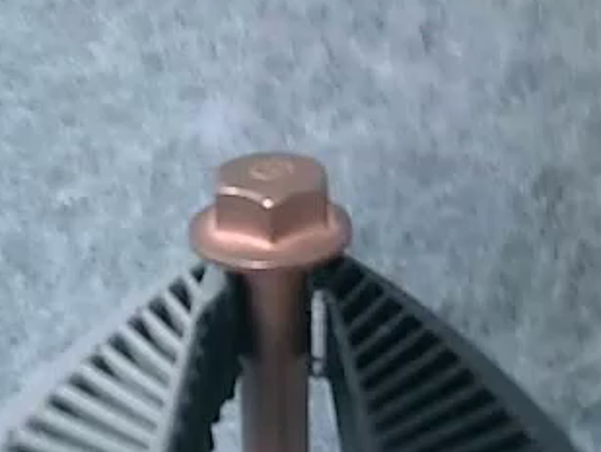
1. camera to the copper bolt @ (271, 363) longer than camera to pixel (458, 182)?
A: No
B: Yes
A
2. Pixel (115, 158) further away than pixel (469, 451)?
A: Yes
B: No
A
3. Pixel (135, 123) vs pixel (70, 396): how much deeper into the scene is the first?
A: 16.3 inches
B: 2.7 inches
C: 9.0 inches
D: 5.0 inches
D
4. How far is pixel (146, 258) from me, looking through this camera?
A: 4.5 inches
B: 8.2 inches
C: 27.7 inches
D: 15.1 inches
B
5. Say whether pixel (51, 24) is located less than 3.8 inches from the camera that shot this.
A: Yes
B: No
B
